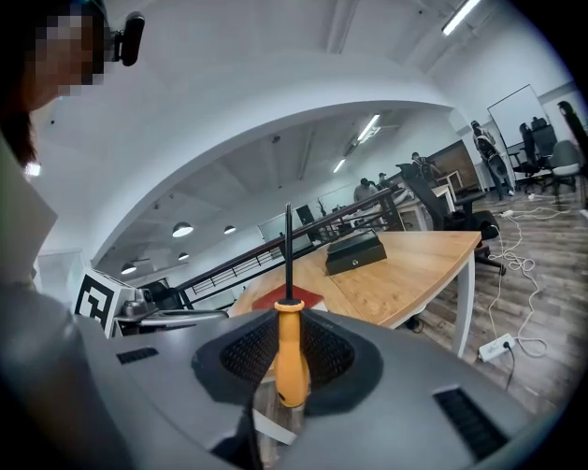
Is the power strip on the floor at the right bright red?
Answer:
No, it's white.
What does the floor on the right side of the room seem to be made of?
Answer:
Wood or wood-look planks.
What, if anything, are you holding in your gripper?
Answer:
You are holding a screwdriver upright by its orange handle.
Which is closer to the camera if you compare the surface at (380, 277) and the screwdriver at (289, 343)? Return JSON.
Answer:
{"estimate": "screwdriver at (289, 343)"}
